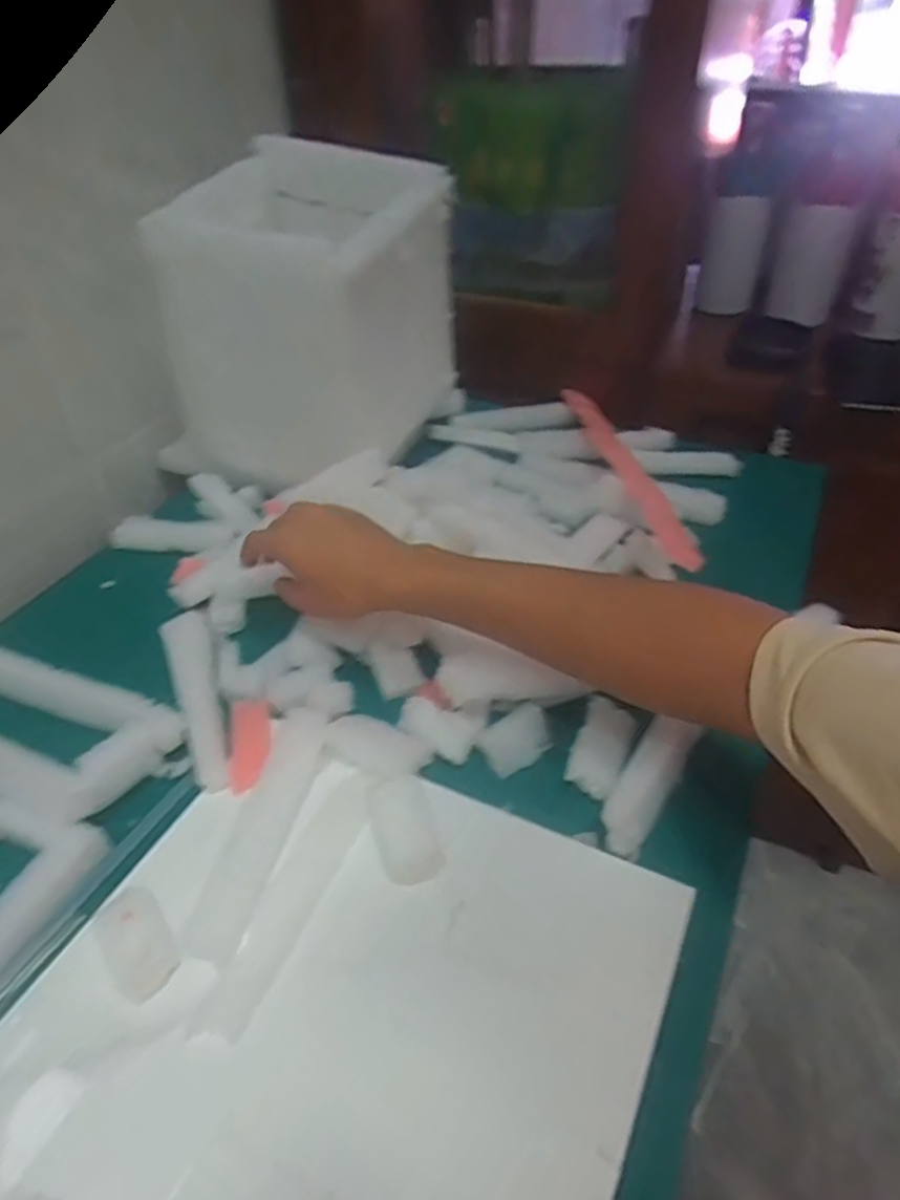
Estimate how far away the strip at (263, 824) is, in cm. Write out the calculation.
Edges: (315, 711), (201, 959)
True size ≈ 16.3 cm
Apparent size = √((315 - 201)² + (959 - 711)²) = 273 px
Focal length ≈ 750 px
Distance from the camera = focal length · true size / apparent size = 750 · 16.3 / 273 = 44.8 cm
